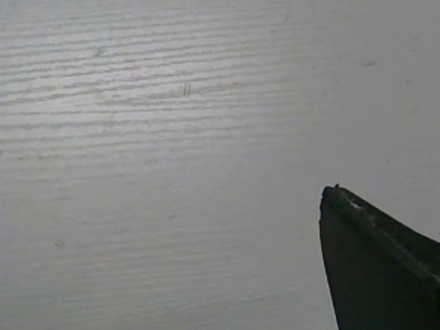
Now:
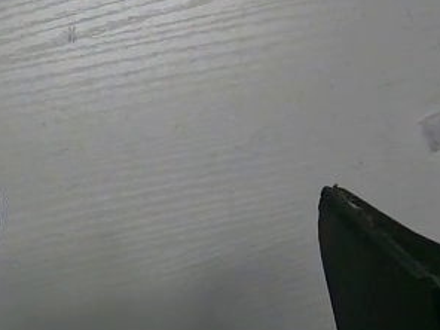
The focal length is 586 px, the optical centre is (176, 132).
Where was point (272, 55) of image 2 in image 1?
[344, 130]
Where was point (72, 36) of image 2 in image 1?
[186, 91]
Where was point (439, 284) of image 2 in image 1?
on the gripper
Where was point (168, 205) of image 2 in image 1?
[251, 243]
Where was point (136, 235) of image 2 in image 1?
[221, 265]
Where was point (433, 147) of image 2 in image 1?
out of view
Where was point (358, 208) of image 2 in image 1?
on the gripper
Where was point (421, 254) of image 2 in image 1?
on the gripper
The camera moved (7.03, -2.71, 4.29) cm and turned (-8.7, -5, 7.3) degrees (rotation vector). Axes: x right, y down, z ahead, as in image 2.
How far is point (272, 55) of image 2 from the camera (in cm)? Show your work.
In image 1: (344, 130)
Lens distortion: small
Without the rotation = (344, 130) rotated by (8.7, 5, -7.3) degrees = (396, 13)
Disparity in x = 396 − 272 = 124 px
Pixels from centre = 396 − 176 = 220 px
Depth = (focal length × move right − pixels from centre × move ahead) ÷ disparity = (586 × 7.03 − 220 × 4.29) ÷ 124 = (4119.58 − 943.8) ÷ 124 = 3175.78 ÷ 124 = 25.6 cm
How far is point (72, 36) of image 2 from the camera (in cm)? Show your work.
In image 1: (186, 91)
Lens distortion: small
Without the rotation = (186, 91) rotated by (8.7, 5, -7.3) degrees = (227, -5)
Disparity in x = 227 − 72 = 155 px
Pixels from centre = 227 − 176 = 51 px
Depth = (focal length × move right − pixels from centre × move ahead) ÷ disparity = (586 × 7.03 − 51 × 4.29) ÷ 155 = (4119.58 − 218.79) ÷ 155 = 3900.79 ÷ 155 = 25.2 cm
